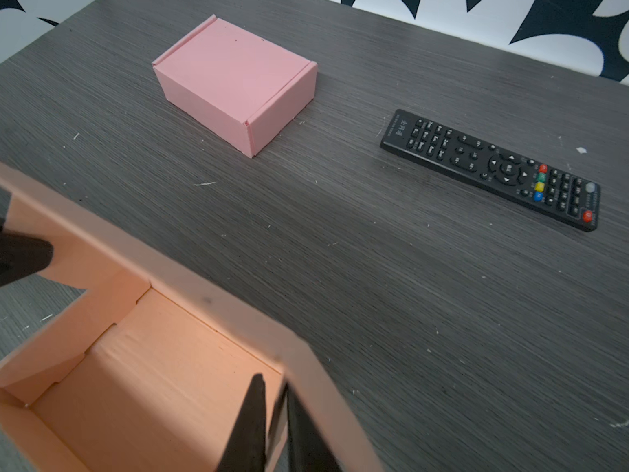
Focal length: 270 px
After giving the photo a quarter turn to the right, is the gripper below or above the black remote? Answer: above
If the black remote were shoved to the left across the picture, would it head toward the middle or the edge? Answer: the middle
